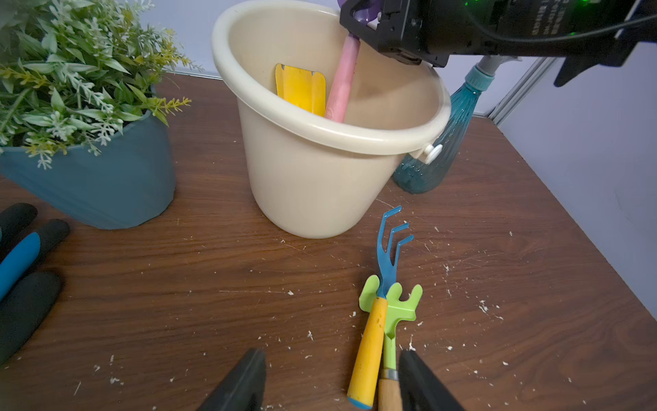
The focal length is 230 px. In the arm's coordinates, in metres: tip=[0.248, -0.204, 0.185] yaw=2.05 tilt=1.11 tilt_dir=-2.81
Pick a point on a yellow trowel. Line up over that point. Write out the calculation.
Yellow trowel: pixel (302, 89)
Going straight down, the gripper lands at: (281, 378)
Offset right in the image ≈ -0.019 m, after correcting for the viewing angle (in raw pixels, the point is right of the landing spot)
Offset up in the image ≈ 0.284 m
Image right, in the arm's axes = (cos(yaw), sin(yaw)) = (cos(2.05), sin(2.05)) = (-0.461, 0.887)
Image up, in the arm's axes = (-sin(yaw), cos(yaw)) = (-0.887, -0.461)
Move = offset right * image right + offset up * image up = -0.019 * (-0.461, 0.887) + 0.284 * (-0.887, -0.461) = (-0.243, -0.148) m
New position = tip + move = (0.248, -0.204) + (-0.243, -0.148) = (0.005, -0.352) m
Distance to move = sqrt((-0.243)^2 + (-0.148)^2) = 0.285 m
Lined up before moving (within 0.02 m)? 0.285 >= 0.02, so no
